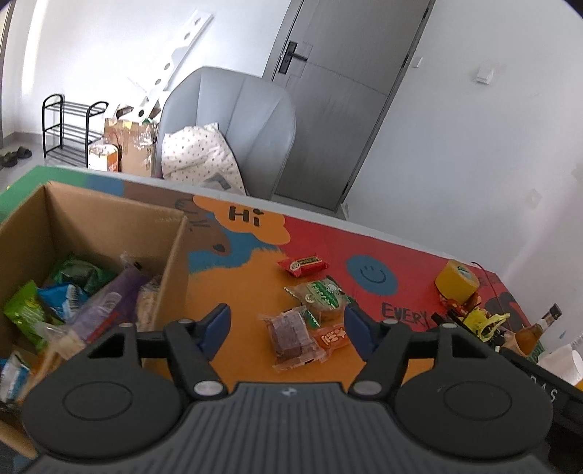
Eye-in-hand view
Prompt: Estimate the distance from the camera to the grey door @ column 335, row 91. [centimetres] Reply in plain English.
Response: Its depth is about 160.1 cm.

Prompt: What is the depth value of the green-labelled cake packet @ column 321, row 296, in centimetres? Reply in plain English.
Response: That's 31.1 cm.

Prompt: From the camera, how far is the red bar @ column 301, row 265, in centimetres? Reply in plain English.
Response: About 34.7 cm.

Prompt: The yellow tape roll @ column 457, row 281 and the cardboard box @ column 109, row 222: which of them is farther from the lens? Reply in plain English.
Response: I'd go with the yellow tape roll.

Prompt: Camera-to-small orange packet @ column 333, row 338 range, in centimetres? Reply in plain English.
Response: That's 26.6 cm.

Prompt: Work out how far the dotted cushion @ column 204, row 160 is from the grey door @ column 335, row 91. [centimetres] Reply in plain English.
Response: My estimate is 121.5 cm.

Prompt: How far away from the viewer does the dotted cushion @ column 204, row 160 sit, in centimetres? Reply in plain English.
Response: Estimated at 85.4 cm.

